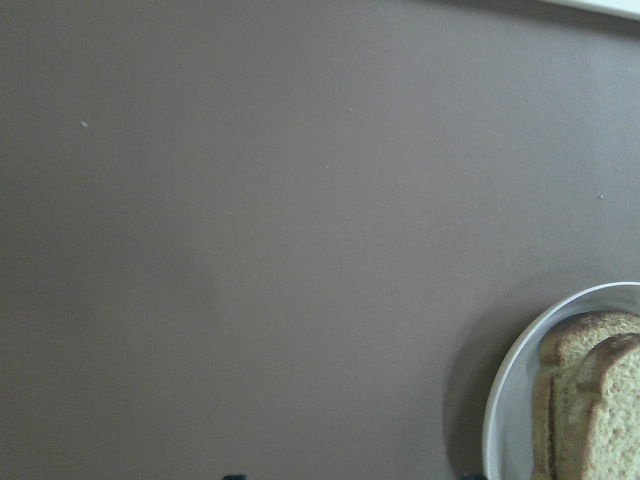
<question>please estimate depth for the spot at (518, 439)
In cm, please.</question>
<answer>31</answer>
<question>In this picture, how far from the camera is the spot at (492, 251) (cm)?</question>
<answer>31</answer>
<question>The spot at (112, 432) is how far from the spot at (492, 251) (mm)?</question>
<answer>258</answer>
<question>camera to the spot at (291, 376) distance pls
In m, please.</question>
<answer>0.28</answer>
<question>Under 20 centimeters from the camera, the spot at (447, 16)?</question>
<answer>no</answer>
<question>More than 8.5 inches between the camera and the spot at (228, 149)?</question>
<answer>yes</answer>
